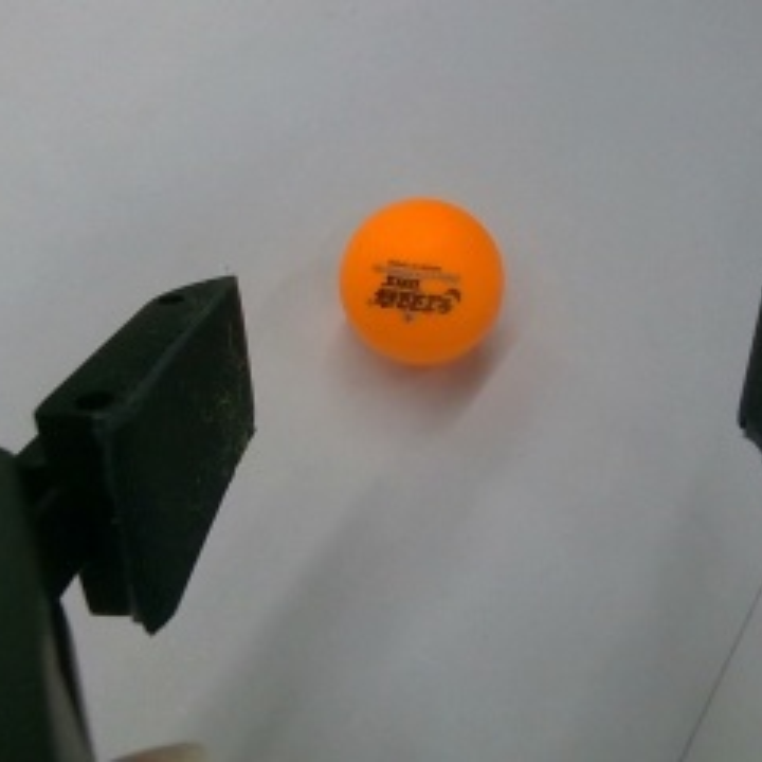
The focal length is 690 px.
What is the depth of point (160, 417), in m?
0.079
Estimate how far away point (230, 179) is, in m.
0.204
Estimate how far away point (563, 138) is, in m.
0.231
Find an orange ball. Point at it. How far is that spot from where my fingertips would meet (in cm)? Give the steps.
Where the fingertips would meet: pixel (484, 351), depth ≈ 10.8 cm
Orange ball: pixel (423, 277), depth ≈ 15.1 cm
Ahead = object depth - fingertip depth = 15.1 - 10.8 = 4.3 cm
Right of the fingertips ≈ -1.1 cm
Down from the fingertips ≈ -1.8 cm
Straight-line distance = √(ahead² + right² + down²) = √(4.3² + (-1.1)² + (-1.8)²) = 4.8 cm
